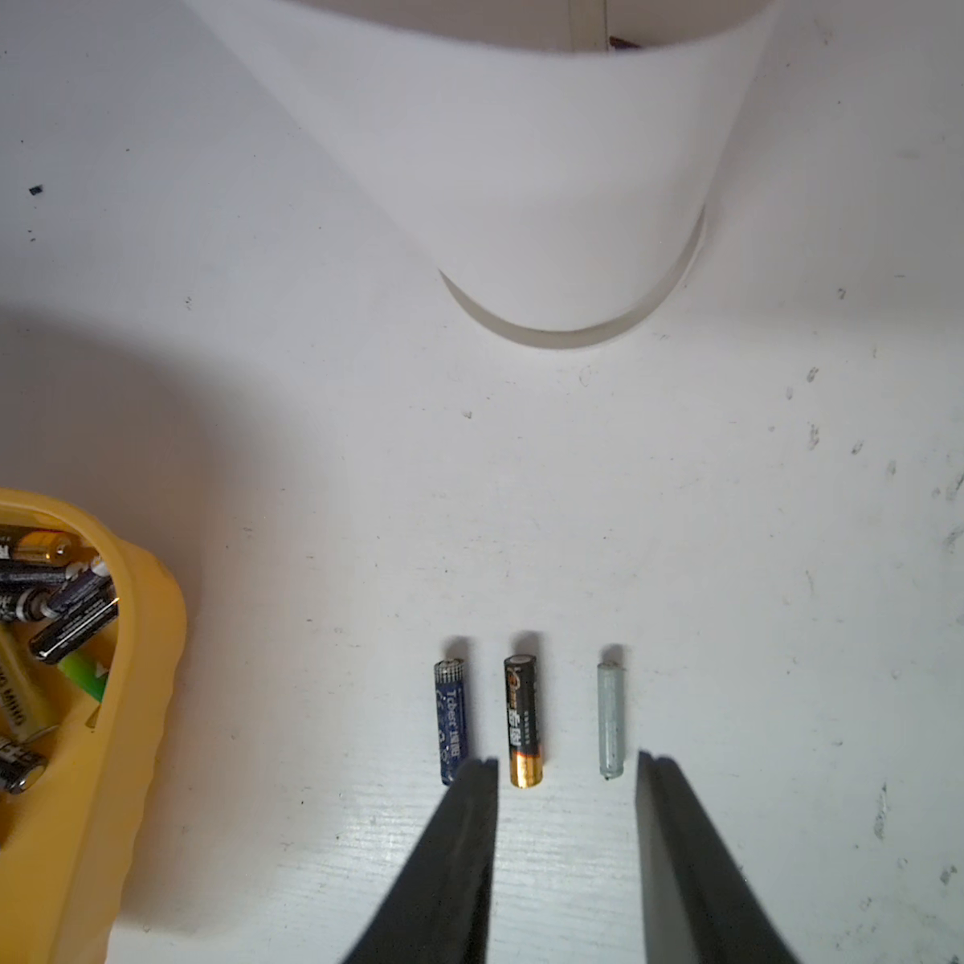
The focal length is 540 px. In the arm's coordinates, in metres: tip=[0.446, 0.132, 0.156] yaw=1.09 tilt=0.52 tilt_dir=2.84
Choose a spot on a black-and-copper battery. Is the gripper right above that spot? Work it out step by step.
Black-and-copper battery: at (524, 748)
Spot straight below the gripper: (594, 620)
Offset right in the image ≈ -0.029 m
Offset up in the image ≈ -0.049 m
Image right, in the arm's axes = (cos(yaw), sin(yaw)) = (cos(1.09), sin(1.09)) = (0.462, 0.887)
Image up, in the arm's axes = (-sin(yaw), cos(yaw)) = (-0.887, 0.462)
Move = offset right × image right + offset up × image up = -0.029 × (0.462, 0.887) + (-0.049) × (-0.887, 0.462) = (0.030, -0.048) m
Target = tip + move = (0.446, 0.132) + (0.030, -0.048) = (0.476, 0.084) m
Length of the move = √(0.030² + (-0.048)²) = 0.057 m
Lined up (within 0.02 m)? 0.057 ≥ 0.02, so no
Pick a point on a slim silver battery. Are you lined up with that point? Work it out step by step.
Slim silver battery: at (610, 674)
Spot straight below the gripper: (594, 620)
Offset right in the image ≈ 0.007 m
Offset up in the image ≈ -0.020 m
Image right, in the arm's axes = (cos(yaw), sin(yaw)) = (cos(1.09), sin(1.09)) = (0.462, 0.887)
Image up, in the arm's axes = (-sin(yaw), cos(yaw)) = (-0.887, 0.462)
Move = offset right × image right + offset up × image up = 0.007 × (0.462, 0.887) + (-0.020) × (-0.887, 0.462) = (0.021, -0.003) m
Target = tip + move = (0.446, 0.132) + (0.021, -0.003) = (0.467, 0.129) m
Length of the move = √(0.021² + (-0.003)²) = 0.021 m
Lined up (within 0.02 m)? 0.021 ≥ 0.02, so no
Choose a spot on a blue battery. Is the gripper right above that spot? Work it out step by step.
Blue battery: at (450, 671)
Spot straight below the gripper: (594, 620)
Offset right in the image ≈ -0.062 m
Offset up in the image ≈ -0.020 m
Image right, in the arm's axes = (cos(yaw), sin(yaw)) = (cos(1.09), sin(1.09)) = (0.462, 0.887)
Image up, in the arm's axes = (-sin(yaw), cos(yaw)) = (-0.887, 0.462)
Move = offset right × image right + offset up × image up = -0.062 × (0.462, 0.887) + (-0.020) × (-0.887, 0.462) = (-0.011, -0.064) m
Target = tip + move = (0.446, 0.132) + (-0.011, -0.064) = (0.435, 0.068) m
Length of the move = √((-0.011)² + (-0.064)²) = 0.065 m
Lined up (within 0.02 m)? 0.065 ≥ 0.02, so no
